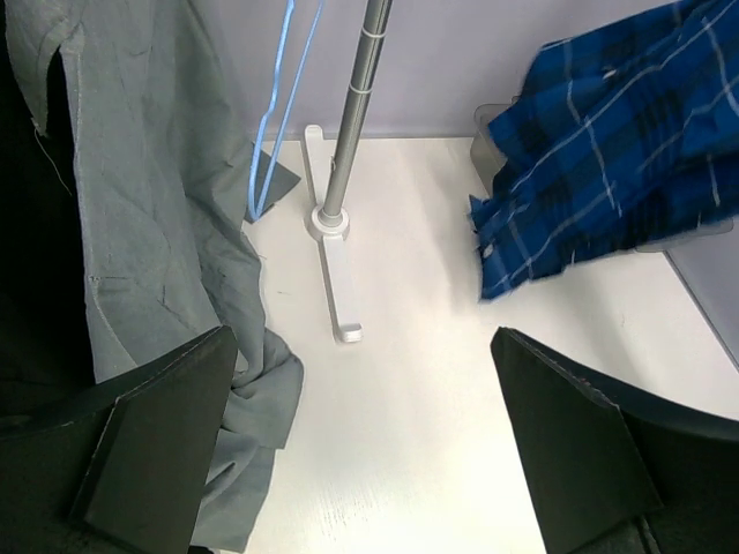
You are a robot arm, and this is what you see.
Question: From where this photo was taken, how far away is the grey shirt at (x=150, y=174)?
Answer: Roughly 30.5 cm

Question: Which is the far one, the surface at (x=199, y=395) or the surface at (x=92, y=150)?
Answer: The surface at (x=92, y=150)

Question: Tell me how far into the scene the surface at (x=217, y=511) sits, measured from the camera.
Answer: Roughly 41.9 cm

Question: closer to camera: the surface at (x=464, y=24) or the surface at (x=358, y=109)?
Answer: The surface at (x=358, y=109)

Question: Quick sanity check: the surface at (x=650, y=379) more than 40 cm out from the camera? Reply YES or NO.
Answer: YES

Question: Less than 100 cm between the lens and the surface at (x=516, y=112)? Reply YES or NO.
Answer: YES

Question: How far is the surface at (x=464, y=24) from the grey shirt at (x=150, y=174)?
Answer: Roughly 54.6 cm

